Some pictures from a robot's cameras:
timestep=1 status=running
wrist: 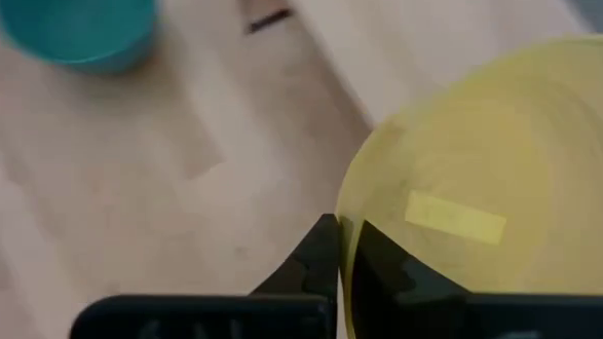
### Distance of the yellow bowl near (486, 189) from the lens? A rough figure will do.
14 cm

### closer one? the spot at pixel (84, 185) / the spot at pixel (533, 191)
The spot at pixel (533, 191)

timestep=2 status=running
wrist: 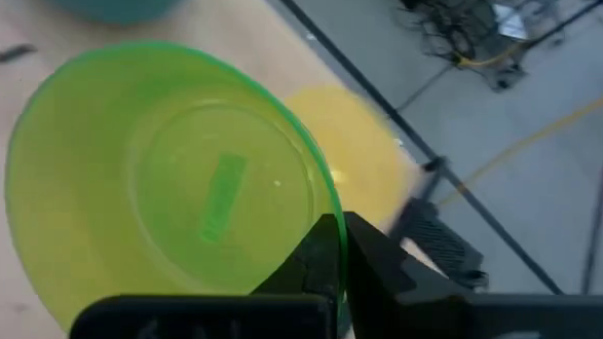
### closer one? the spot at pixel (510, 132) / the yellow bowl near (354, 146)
The yellow bowl near (354, 146)

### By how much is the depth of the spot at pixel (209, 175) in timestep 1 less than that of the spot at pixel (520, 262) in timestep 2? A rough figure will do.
148 cm

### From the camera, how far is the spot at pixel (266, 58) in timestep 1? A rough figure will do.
39 cm

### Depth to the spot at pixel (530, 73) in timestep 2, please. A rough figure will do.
261 cm

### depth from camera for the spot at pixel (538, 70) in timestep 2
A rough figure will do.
268 cm

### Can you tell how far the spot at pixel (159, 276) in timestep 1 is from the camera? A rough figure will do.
33 cm

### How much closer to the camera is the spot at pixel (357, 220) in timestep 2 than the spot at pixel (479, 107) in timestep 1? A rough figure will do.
4 cm

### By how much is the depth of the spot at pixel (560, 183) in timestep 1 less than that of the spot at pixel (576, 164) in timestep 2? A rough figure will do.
231 cm

